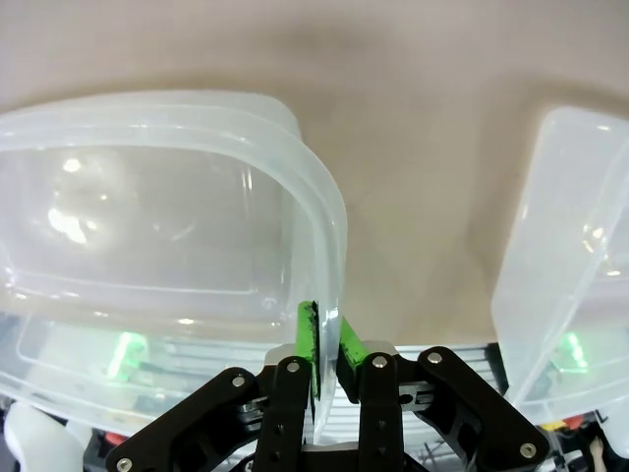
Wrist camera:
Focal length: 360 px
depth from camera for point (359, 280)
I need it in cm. 24.2 centimetres.
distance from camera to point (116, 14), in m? 0.146 metres.
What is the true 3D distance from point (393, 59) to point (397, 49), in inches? 0.2 inches.
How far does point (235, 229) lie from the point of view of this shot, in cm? 21.9 centimetres.
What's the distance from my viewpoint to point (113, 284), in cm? 24.6 centimetres.
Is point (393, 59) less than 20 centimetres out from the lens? Yes.
